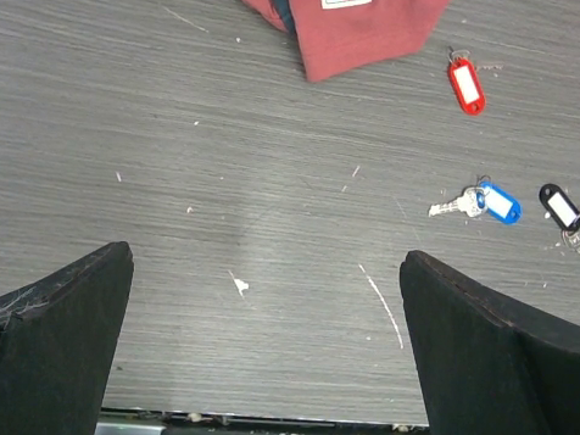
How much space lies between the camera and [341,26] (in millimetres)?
350

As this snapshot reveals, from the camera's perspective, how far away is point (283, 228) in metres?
0.373

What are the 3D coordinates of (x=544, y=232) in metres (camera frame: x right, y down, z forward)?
(0.223, 0.013, 0.426)

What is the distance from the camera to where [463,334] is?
0.103 m

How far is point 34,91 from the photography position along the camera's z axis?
33.0 cm

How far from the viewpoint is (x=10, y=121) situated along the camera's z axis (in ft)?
1.073

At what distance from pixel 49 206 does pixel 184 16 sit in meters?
0.173

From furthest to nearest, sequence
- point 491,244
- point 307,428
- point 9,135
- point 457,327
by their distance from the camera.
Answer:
1. point 491,244
2. point 307,428
3. point 9,135
4. point 457,327

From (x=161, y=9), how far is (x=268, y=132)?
12.2cm

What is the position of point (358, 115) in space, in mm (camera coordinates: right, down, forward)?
(55, -83, 385)

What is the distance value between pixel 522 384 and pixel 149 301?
0.308m

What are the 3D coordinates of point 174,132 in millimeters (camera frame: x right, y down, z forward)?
(-86, -64, 353)

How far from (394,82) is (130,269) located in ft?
1.000

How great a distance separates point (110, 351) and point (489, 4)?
42.1 centimetres

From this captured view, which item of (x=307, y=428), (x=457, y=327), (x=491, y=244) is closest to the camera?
(x=457, y=327)

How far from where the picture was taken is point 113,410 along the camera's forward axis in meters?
0.351

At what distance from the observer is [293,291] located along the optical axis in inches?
14.79

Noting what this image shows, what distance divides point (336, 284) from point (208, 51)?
206 mm

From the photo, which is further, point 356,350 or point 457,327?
point 356,350

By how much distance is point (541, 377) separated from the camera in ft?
0.244

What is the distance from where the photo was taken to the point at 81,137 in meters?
0.338

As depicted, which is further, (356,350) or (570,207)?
(570,207)

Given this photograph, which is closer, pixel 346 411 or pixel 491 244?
pixel 346 411
